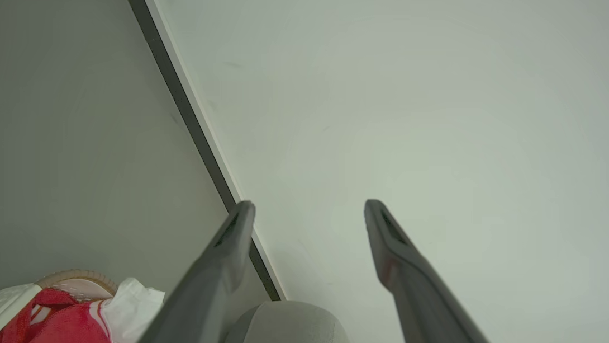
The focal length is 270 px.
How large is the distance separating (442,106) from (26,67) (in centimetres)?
78.4

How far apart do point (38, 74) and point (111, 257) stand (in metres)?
0.33

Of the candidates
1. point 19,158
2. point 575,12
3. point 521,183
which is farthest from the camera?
point 521,183

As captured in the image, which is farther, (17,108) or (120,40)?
(120,40)

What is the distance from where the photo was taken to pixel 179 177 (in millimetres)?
696

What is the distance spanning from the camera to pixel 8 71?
0.39 metres

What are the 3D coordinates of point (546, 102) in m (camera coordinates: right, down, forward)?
(0.527, -0.152, 0.583)

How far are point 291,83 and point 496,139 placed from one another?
1.649ft

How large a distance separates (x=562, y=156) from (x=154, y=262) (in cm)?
97.0

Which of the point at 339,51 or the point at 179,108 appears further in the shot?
the point at 179,108

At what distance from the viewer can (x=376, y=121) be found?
666mm

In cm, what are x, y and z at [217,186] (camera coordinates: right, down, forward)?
(-26.6, 4.5, 82.6)

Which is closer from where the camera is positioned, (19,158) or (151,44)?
(19,158)

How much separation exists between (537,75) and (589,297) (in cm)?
75.6

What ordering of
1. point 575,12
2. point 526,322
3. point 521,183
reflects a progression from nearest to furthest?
1. point 575,12
2. point 521,183
3. point 526,322

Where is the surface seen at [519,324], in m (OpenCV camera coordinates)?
(0.748, 0.532, 0.887)

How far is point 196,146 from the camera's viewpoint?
0.78 meters

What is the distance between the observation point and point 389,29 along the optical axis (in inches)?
22.73

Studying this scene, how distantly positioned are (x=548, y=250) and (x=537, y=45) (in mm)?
568

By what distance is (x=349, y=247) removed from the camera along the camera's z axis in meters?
0.85

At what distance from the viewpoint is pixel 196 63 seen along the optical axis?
671 mm

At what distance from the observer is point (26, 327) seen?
0.28 m

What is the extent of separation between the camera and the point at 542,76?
56.4 centimetres
